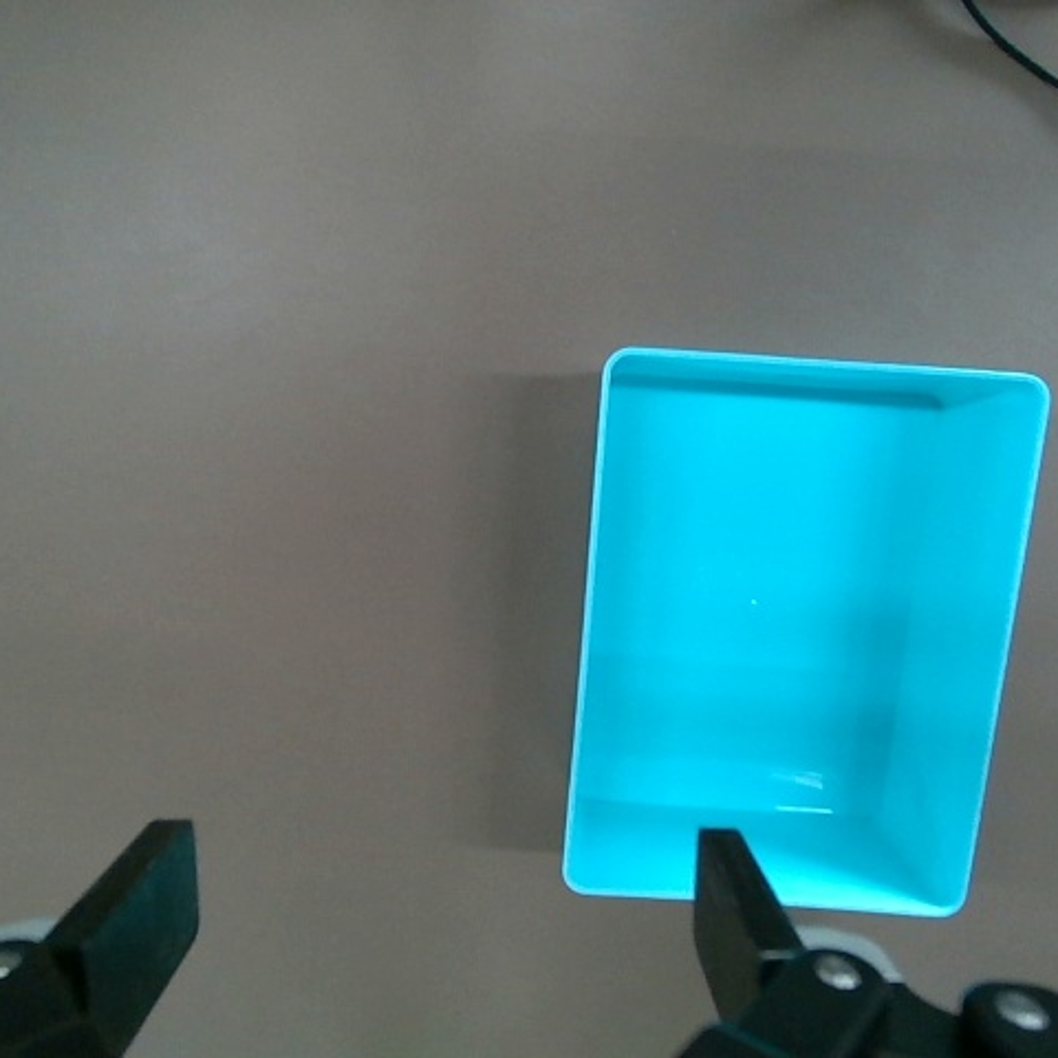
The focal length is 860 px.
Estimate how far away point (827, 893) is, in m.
0.510
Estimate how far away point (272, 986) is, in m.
0.634
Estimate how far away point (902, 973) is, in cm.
62.0
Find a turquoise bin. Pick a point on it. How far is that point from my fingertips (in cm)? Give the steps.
Where the fingertips would meet: pixel (453, 843), depth: about 16.4 cm
Turquoise bin: pixel (805, 549), depth: about 57.0 cm
Forward = object depth - fingertip depth = 57.0 - 16.4 = 40.6 cm
Right of the fingertips: about 20.8 cm
Down from the fingertips: about -4.8 cm
Total distance = sqrt(forward^2 + right^2 + down^2) = sqrt(40.6^2 + 20.8^2 + (-4.8)^2) = 45.9 cm
